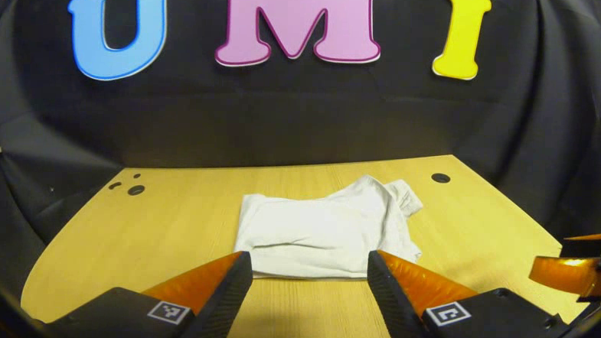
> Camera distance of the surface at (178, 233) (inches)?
It's 17.9 in away.
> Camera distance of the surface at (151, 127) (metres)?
The surface at (151, 127) sits about 0.564 m away.
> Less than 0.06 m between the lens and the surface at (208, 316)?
no
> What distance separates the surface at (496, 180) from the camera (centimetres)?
72.5 cm.
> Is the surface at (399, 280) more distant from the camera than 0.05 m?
yes
